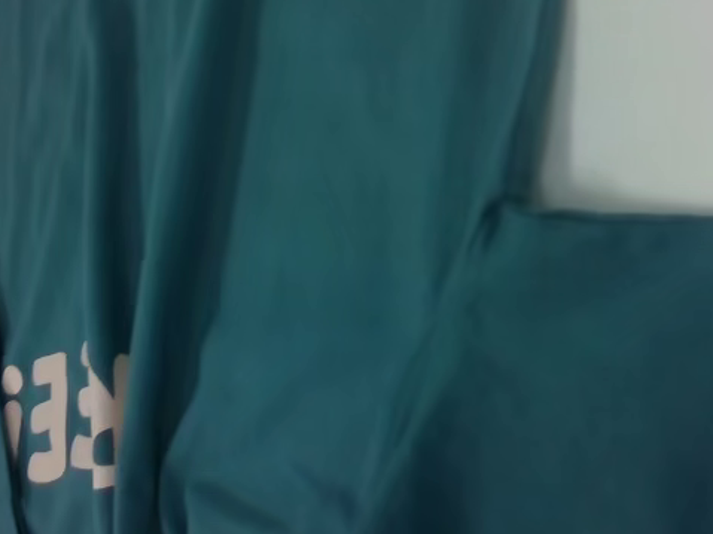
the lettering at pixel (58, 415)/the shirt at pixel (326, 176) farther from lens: the lettering
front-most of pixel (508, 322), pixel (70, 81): pixel (508, 322)
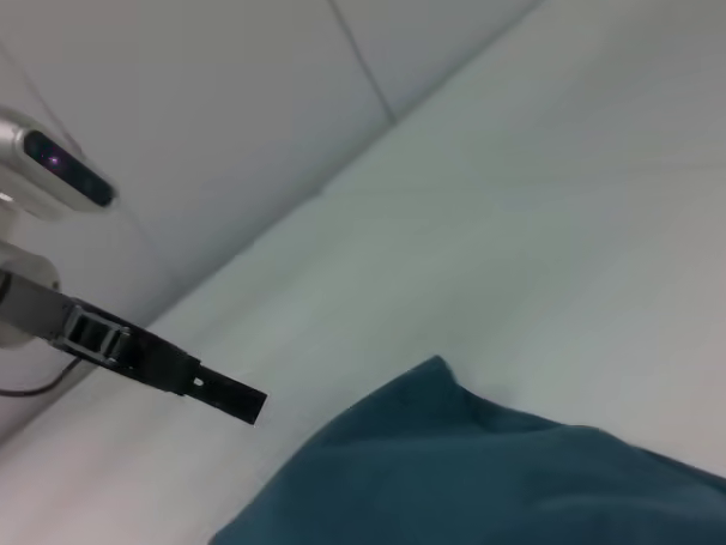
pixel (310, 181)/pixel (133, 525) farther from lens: pixel (310, 181)
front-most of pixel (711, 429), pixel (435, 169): pixel (711, 429)
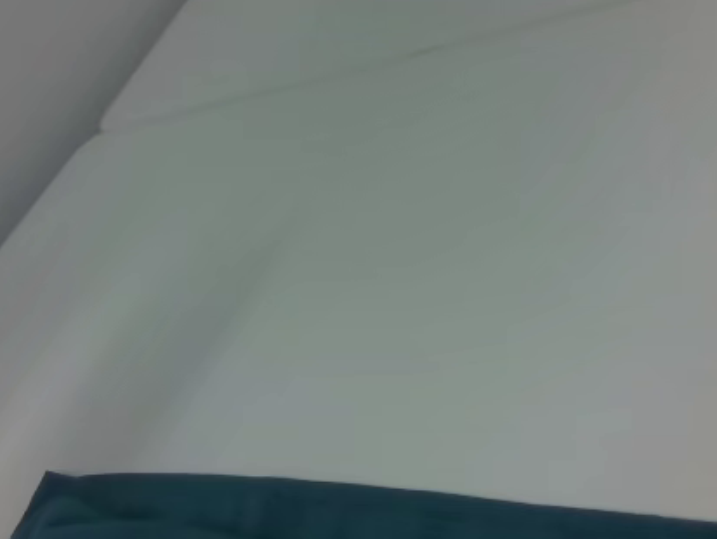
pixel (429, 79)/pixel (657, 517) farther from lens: pixel (429, 79)
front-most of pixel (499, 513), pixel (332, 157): pixel (499, 513)
